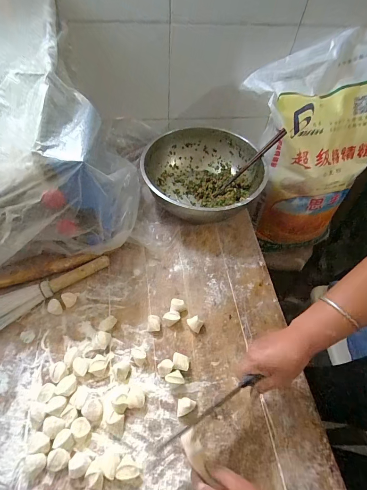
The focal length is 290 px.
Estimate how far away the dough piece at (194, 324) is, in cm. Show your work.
Endpoints: (187, 318), (199, 333)
Physical size: about 3.7 cm
Apparent size = sqrt((199 - 187)^2 + (333 - 318)^2) = 19 px
Depth = focal length * physical size / apparent size = 290 * 3.7 / 19 = 56.5 cm
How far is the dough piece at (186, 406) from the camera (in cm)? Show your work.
Endpoints: (184, 397), (184, 416)
Physical size: about 3.3 cm
Apparent size = 416 - 397 = 19 px
Depth = focal length * physical size / apparent size = 290 * 3.3 / 19 = 50.4 cm
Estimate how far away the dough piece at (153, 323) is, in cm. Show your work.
Endpoints: (153, 315), (153, 332)
Physical size: about 3.5 cm
Apparent size = 332 - 315 = 17 px
Depth = focal length * physical size / apparent size = 290 * 3.5 / 17 = 59.7 cm
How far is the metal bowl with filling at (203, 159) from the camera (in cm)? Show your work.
Endpoints: (140, 173), (266, 173)
Physical size: about 32.6 cm
Apparent size = 266 - 140 = 126 px
Depth = focal length * physical size / apparent size = 290 * 32.6 / 126 = 75.0 cm
